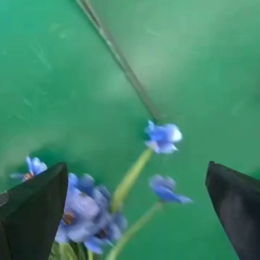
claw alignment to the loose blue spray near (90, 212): Left 1.1 inches, down 1.7 inches.
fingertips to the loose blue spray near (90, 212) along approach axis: 1.0 inches.
